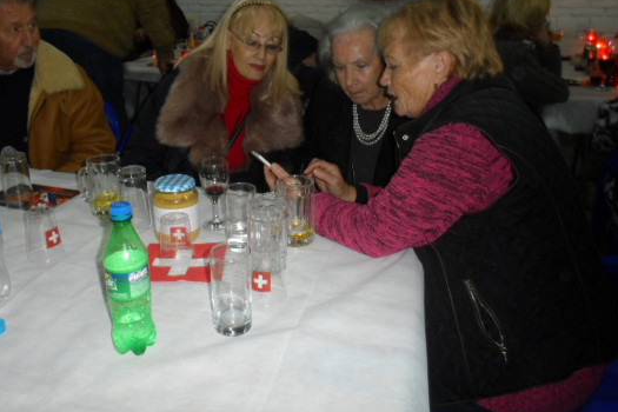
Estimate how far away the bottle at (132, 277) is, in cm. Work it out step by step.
Edge pixels: (118, 200), (135, 355)
True size ≈ 22.1 cm
Size in the image = √((135 - 118)² + (355 - 200)²) = 156 px
Focal length ≈ 520 px
Distance = focal length × true size / size in the image = 520 × 22.1 / 156 = 73.7 cm
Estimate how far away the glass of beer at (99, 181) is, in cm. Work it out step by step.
Edge pixels: (102, 154), (102, 216)
True size ≈ 14.4 cm
Size in the image = 216 - 154 = 62 px
Distance = focal length × true size / size in the image = 520 × 14.4 / 62 = 120.8 cm
